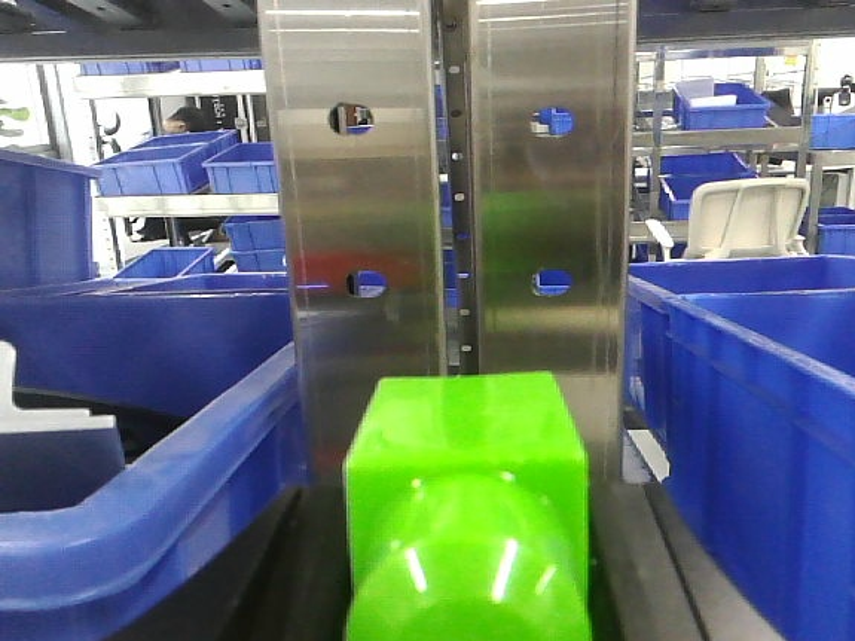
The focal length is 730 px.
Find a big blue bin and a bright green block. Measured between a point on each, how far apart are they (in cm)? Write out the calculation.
Big blue bin: pixel (802, 448), depth ≈ 31.9 cm
Bright green block: pixel (463, 448), depth ≈ 9.2 cm
Gap across the image ≈ 15.4 cm
Depth gap = 31.9 - 9.2 = 22.7 cm
Straight-line distance = sqrt(gap across the image^2 + depth gap^2) = sqrt(15.4^2 + 22.7^2) = 27.4 cm
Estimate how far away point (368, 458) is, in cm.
9.0
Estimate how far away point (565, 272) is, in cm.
20.9
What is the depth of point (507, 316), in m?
0.21
